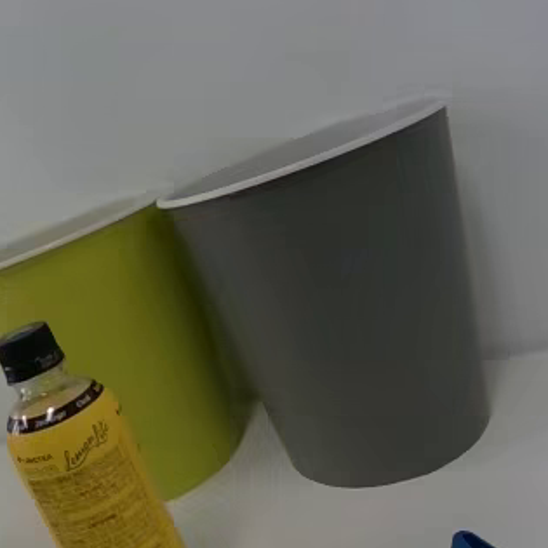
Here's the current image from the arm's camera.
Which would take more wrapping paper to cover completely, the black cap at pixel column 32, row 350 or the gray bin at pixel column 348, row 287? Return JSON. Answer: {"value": "the gray bin"}
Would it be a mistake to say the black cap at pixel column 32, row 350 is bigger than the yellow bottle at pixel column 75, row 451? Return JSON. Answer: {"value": "yes"}
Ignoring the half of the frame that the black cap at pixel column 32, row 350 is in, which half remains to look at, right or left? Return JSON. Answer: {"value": "right"}
